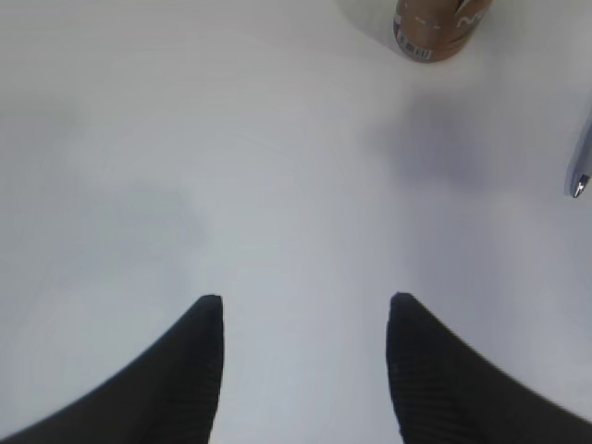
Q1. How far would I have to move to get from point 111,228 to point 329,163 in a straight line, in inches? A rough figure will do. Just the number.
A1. 7

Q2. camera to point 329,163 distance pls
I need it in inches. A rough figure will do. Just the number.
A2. 14

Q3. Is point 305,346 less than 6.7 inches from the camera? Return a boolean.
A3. False

